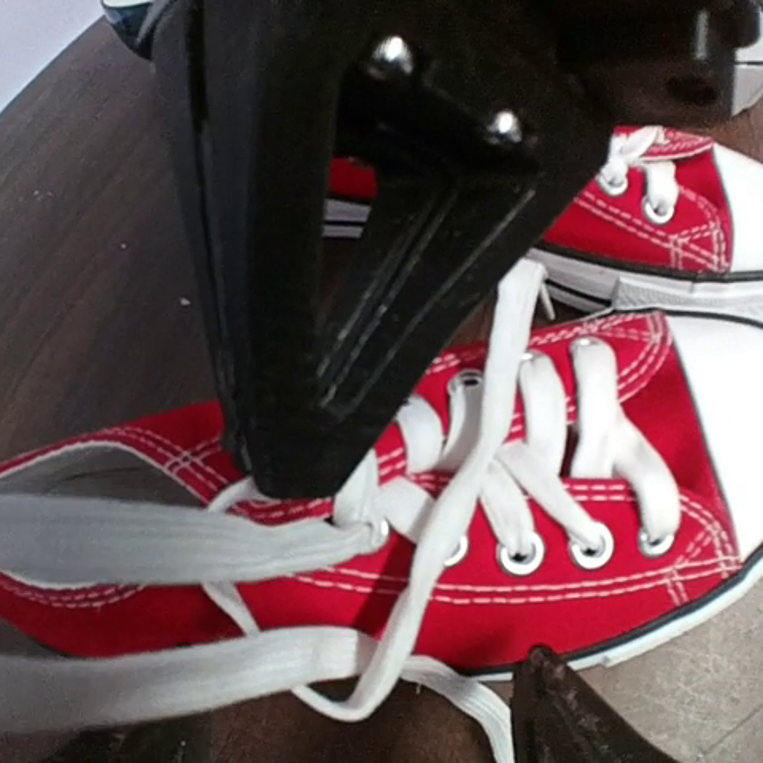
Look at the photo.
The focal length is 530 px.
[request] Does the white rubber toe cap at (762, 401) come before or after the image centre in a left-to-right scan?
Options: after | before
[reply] after
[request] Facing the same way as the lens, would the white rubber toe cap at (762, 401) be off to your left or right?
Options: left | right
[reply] right
